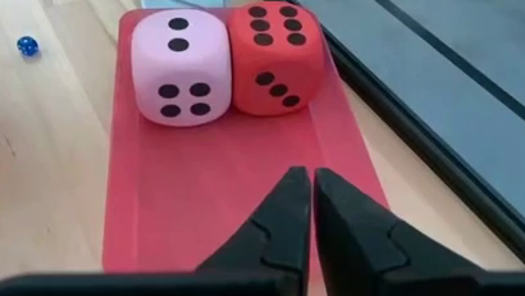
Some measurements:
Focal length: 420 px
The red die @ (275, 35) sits 0.359m from the camera.
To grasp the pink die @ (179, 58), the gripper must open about 0.079m.
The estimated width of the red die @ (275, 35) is 0.080m.
